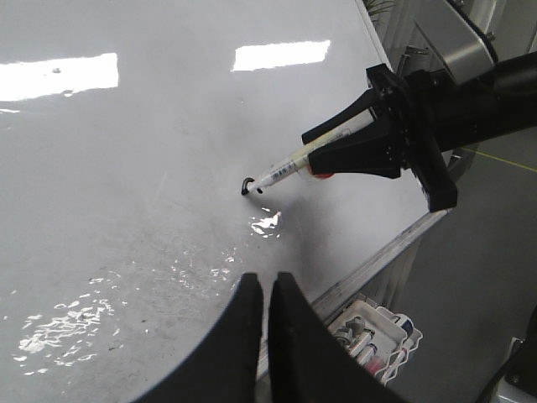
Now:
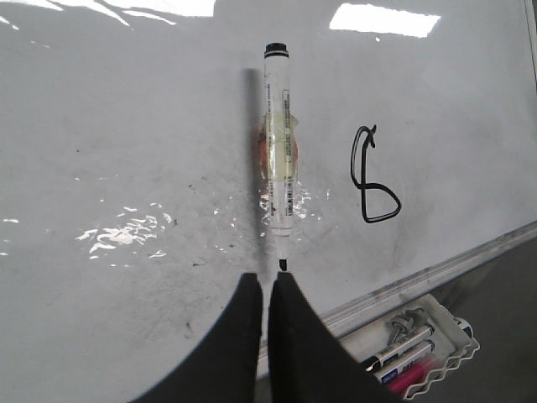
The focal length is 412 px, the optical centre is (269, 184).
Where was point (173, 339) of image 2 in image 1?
out of view
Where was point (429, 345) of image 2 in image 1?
[371, 349]
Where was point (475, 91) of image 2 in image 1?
hidden
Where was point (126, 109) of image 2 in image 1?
[12, 229]
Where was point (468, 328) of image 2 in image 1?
[407, 321]
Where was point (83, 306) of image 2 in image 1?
out of view
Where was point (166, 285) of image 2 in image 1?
[86, 376]
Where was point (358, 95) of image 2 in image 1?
[235, 153]
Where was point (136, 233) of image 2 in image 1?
[46, 338]
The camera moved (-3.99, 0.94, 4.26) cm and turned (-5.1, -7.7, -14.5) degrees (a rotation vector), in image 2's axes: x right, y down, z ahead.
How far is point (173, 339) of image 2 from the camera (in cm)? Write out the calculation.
In image 1: out of view, so can't triangulate
Depth ≈ 22.6 cm
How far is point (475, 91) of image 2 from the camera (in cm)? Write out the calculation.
In image 1: hidden, so can't triangulate
Depth ≈ 44.5 cm
